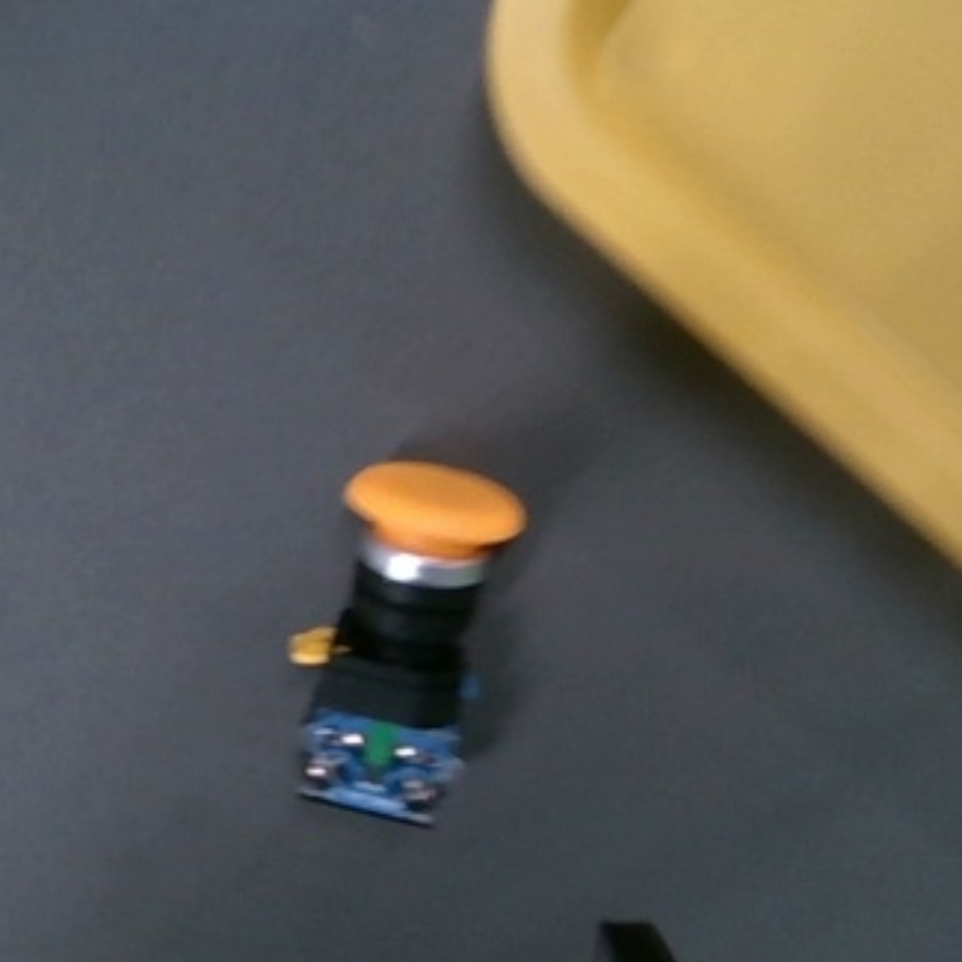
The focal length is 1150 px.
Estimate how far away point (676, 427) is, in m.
0.263
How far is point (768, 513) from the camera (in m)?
0.266
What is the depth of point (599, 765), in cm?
28.7
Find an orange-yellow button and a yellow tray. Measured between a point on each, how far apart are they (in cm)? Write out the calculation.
Orange-yellow button: pixel (427, 510), depth ≈ 24.4 cm
Yellow tray: pixel (901, 111), depth ≈ 23.7 cm
Difference in the image plane ≈ 12.9 cm
Depth difference = 24.4 − 23.7 = 0.7 cm
Straight-line distance = √(difference in the image plane² + depth difference²) = √(12.9² + 0.7²) = 12.9 cm
